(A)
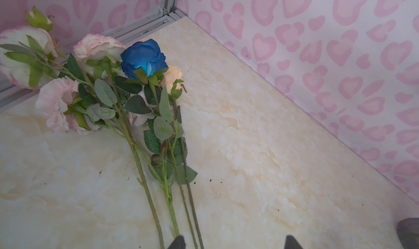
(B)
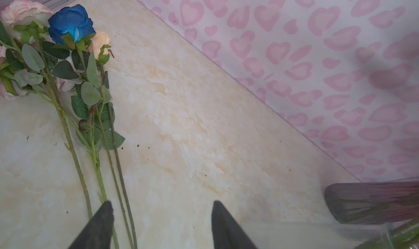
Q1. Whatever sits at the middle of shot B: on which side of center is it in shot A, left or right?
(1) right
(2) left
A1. 1

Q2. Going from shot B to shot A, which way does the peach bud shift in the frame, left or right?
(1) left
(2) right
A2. 2

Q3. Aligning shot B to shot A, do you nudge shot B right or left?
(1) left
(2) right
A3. 2

